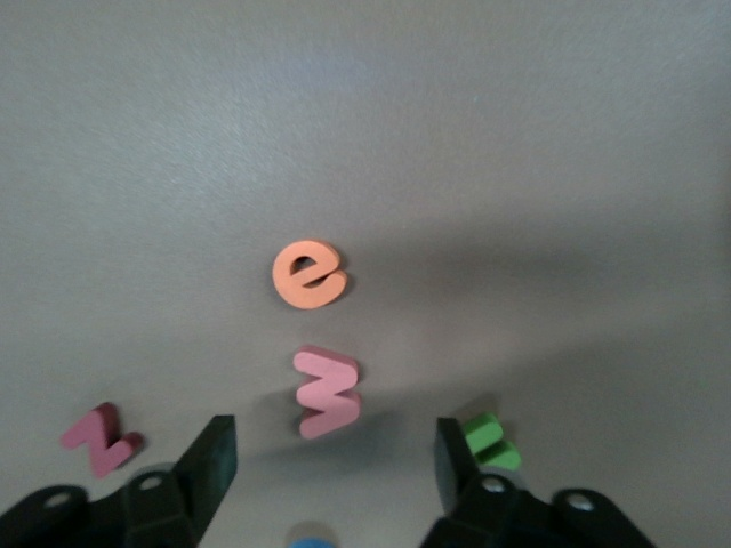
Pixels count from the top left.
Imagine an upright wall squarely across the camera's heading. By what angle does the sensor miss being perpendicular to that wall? Approximately 9°.
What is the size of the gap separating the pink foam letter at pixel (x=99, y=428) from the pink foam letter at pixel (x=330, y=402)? Approximately 0.066 m.
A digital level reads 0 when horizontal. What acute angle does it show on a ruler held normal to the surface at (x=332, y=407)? Approximately 85°.
